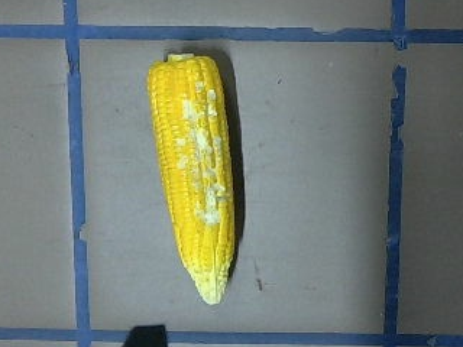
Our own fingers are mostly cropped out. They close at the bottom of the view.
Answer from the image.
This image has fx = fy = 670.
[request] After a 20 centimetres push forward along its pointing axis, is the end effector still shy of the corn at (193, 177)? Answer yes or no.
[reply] yes
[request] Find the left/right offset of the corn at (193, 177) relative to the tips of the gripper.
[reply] 10 centimetres left
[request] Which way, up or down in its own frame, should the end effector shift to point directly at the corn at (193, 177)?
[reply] down
